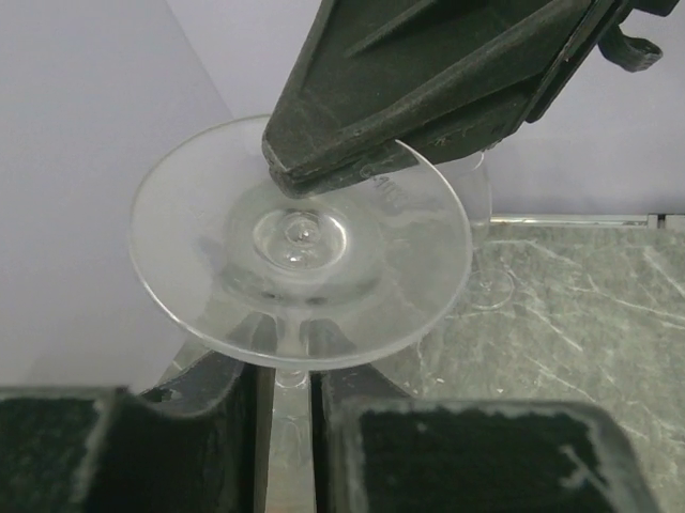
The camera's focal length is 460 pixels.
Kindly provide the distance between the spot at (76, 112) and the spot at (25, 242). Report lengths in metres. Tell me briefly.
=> Going straight from the spot at (76, 112) to the spot at (25, 242) covers 0.179m.
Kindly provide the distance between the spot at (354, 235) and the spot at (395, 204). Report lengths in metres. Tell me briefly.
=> Going straight from the spot at (354, 235) to the spot at (395, 204) covers 0.013m.
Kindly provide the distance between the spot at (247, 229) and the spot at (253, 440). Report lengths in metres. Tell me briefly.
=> Going straight from the spot at (247, 229) to the spot at (253, 440) covers 0.048m.
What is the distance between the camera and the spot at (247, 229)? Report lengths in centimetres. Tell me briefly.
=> The camera is separated from the spot at (247, 229) by 10.8cm.
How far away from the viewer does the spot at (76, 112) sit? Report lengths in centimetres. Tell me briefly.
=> The z-distance from the camera to the spot at (76, 112) is 57.5cm.
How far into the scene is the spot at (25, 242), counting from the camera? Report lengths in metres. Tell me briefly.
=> In this image, the depth of the spot at (25, 242) is roughly 0.533m.
